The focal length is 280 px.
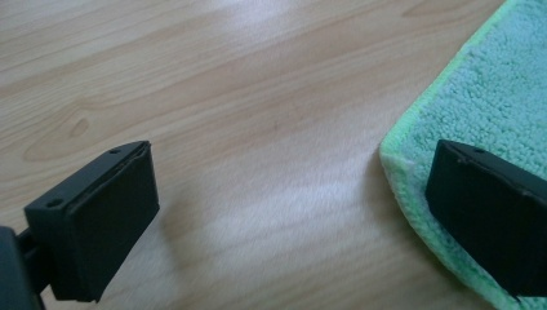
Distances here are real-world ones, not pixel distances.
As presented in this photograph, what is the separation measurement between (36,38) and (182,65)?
0.271 ft

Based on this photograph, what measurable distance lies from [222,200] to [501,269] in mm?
82

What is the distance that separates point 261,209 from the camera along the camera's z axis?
0.100 meters

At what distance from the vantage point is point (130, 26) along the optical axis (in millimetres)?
142

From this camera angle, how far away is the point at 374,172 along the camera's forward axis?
0.339 ft

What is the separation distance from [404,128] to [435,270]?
0.047m

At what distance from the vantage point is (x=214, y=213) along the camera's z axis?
101 mm

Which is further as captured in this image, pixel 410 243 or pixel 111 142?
pixel 111 142

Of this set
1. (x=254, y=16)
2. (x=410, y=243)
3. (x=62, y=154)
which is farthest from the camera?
(x=254, y=16)

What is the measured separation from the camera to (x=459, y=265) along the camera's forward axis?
0.080 meters

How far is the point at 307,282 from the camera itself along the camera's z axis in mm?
90

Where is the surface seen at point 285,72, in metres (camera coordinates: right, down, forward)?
(0.005, -0.036, 0.124)

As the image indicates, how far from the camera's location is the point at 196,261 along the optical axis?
0.095m

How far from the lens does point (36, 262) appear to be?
0.179 ft

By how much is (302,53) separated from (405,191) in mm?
77

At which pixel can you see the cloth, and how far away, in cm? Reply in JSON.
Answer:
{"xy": [490, 110], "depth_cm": 9.8}

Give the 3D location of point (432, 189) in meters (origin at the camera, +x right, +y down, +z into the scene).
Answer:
(0.048, 0.010, 0.083)

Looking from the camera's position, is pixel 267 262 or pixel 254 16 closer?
pixel 267 262
